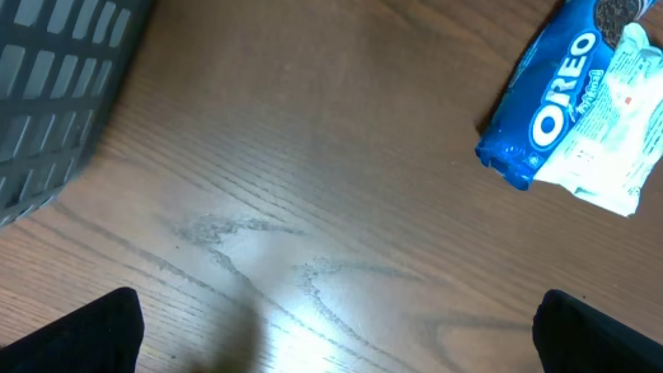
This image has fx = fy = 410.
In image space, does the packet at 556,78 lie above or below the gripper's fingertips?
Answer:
The packet at 556,78 appears above the gripper's fingertips in the 2D image.
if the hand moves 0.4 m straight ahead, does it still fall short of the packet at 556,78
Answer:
No.
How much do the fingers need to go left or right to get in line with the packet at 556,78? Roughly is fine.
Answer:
Just about 16 cm to the right.
